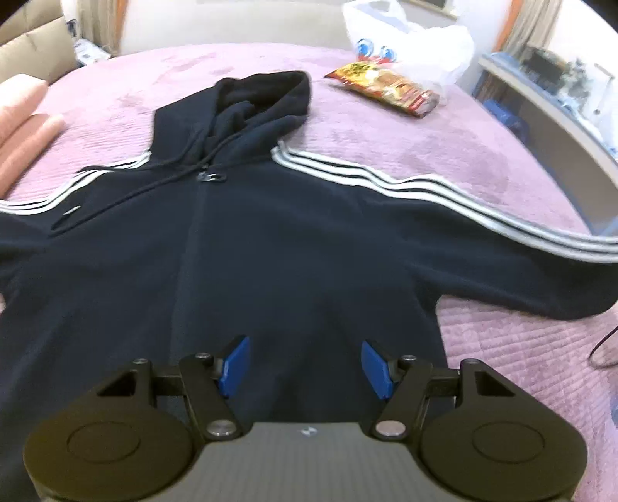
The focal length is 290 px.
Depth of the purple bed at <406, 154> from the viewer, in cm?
approximately 47.3 centimeters
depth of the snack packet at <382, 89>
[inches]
approximately 22.2 inches
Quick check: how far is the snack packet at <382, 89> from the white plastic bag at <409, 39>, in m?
approximately 0.413 meters
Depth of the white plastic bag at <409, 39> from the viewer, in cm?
approximately 68.3 centimeters
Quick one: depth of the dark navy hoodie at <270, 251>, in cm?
approximately 29.4 centimeters
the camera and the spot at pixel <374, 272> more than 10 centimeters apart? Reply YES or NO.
YES
